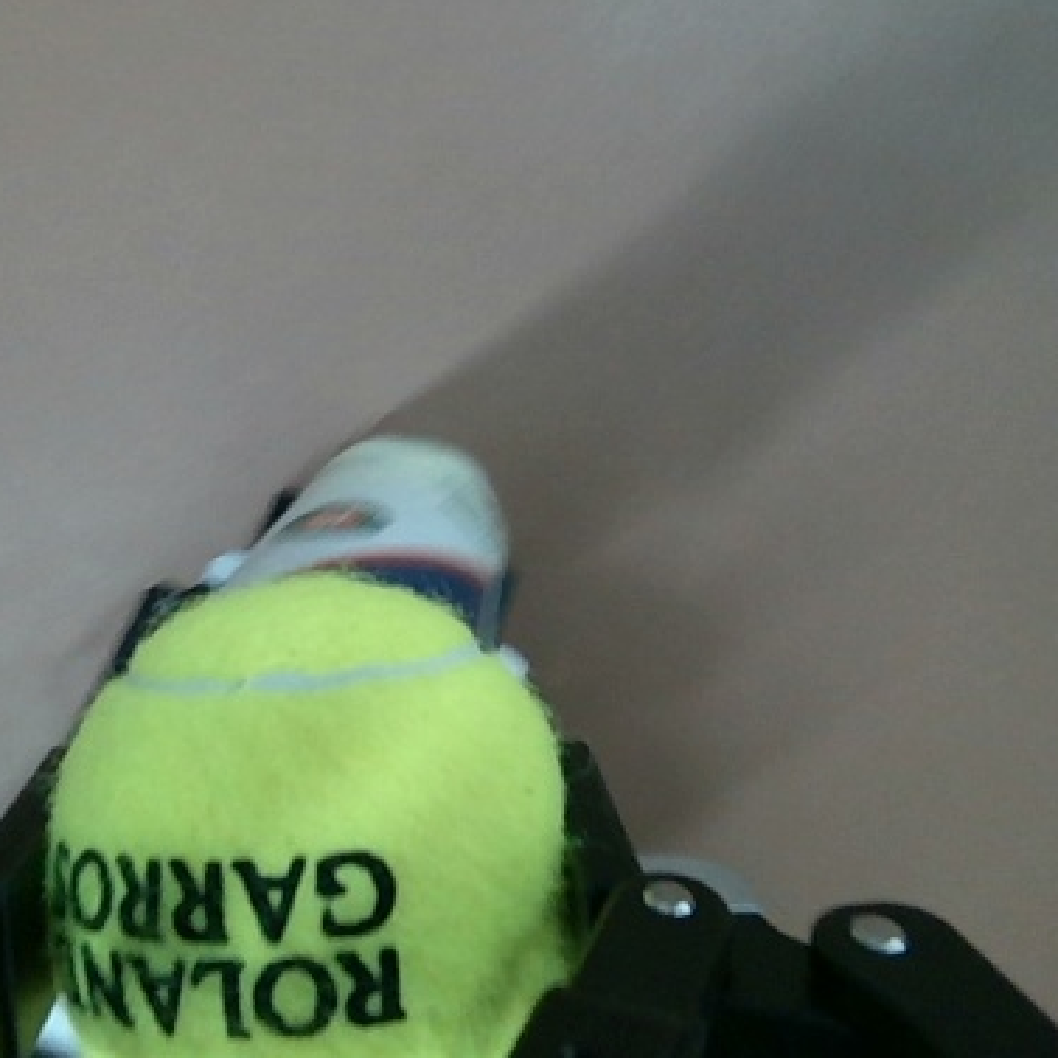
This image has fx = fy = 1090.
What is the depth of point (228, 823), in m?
0.119
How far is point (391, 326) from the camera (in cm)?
38.2
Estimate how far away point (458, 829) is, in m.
0.120
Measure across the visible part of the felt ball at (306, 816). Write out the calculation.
Real size ≈ 6.1 cm
Endpoints: (51, 816), (562, 816)
Size in pixels = 562 − 51 = 511 px
